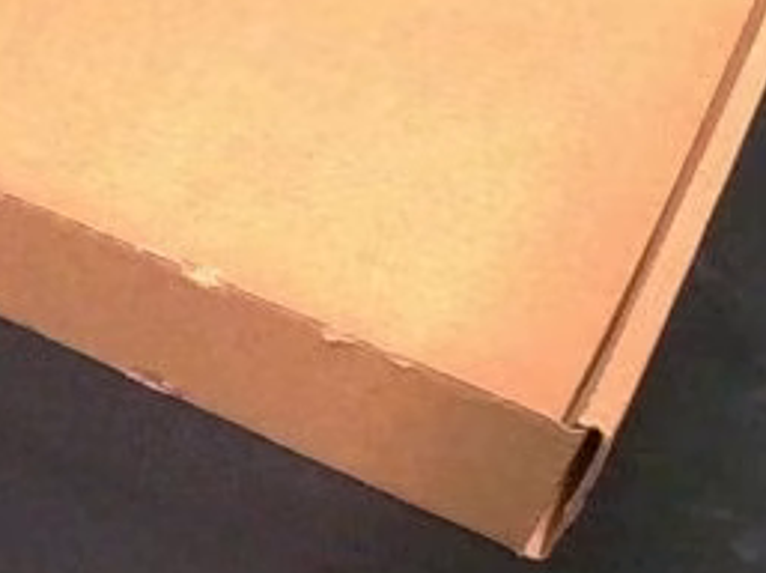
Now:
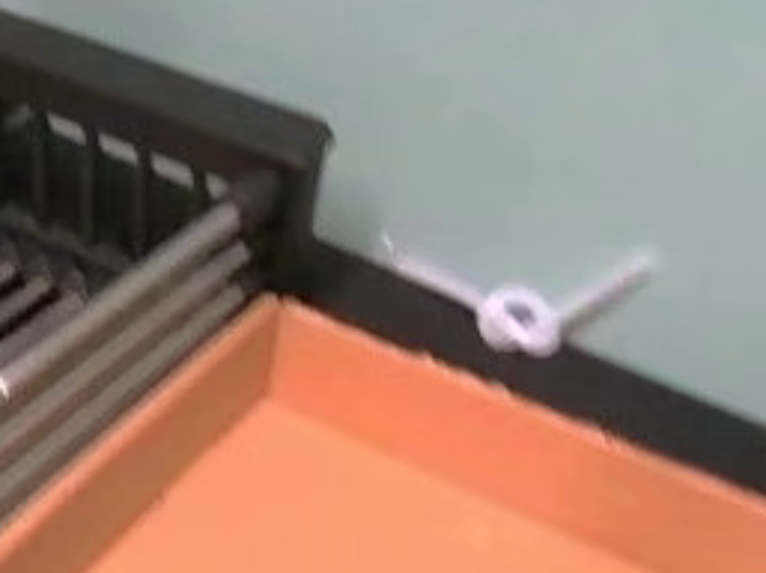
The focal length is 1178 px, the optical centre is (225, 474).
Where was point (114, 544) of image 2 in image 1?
out of view
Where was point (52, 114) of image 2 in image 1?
out of view
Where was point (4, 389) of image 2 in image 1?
out of view
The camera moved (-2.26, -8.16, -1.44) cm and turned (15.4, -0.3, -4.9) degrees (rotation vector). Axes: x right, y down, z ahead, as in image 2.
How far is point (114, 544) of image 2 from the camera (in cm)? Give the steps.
In image 1: out of view, so can't triangulate
Depth ≈ 34.7 cm
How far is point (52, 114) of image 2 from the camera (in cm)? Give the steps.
In image 1: out of view, so can't triangulate
Depth ≈ 40.4 cm
